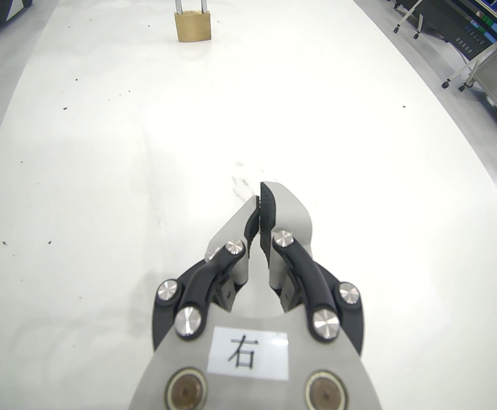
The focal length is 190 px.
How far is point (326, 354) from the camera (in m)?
0.049
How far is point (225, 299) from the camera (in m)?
0.078
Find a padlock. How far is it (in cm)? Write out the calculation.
Location: (193, 25)
Edge pixels: (175, 21), (210, 20)
Apparent size = √((210 − 175)² + (21 − 20)²) = 35 px
True size ≈ 4.3 cm
Distance from the camera = focal length × true size / apparent size = 190 × 4.3 / 35 = 23.3 cm
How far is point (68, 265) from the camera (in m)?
0.122
